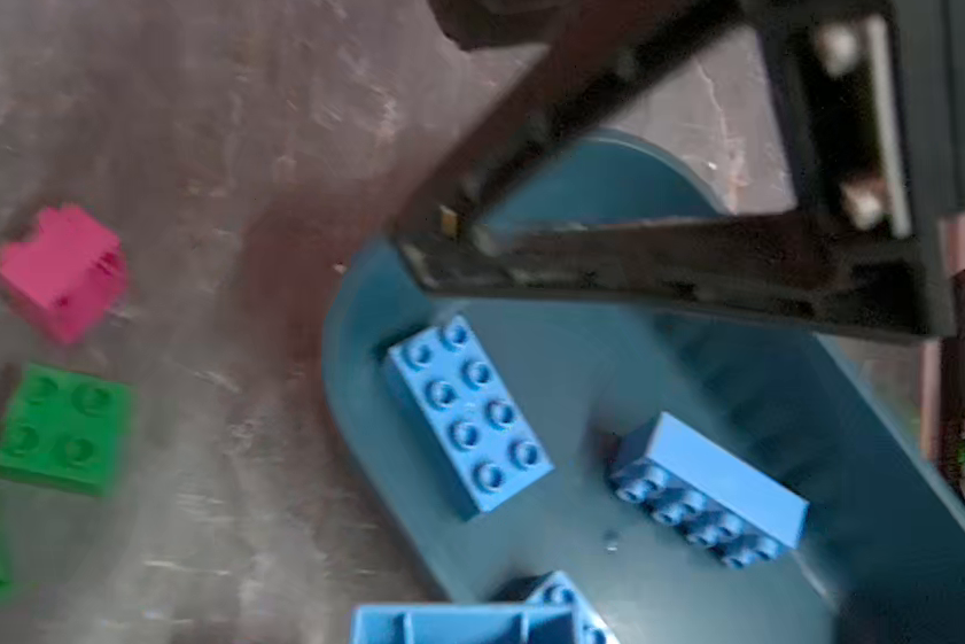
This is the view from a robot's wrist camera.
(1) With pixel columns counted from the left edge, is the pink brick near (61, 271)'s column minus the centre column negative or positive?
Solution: Negative.
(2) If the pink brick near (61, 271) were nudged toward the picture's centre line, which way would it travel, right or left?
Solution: Right.
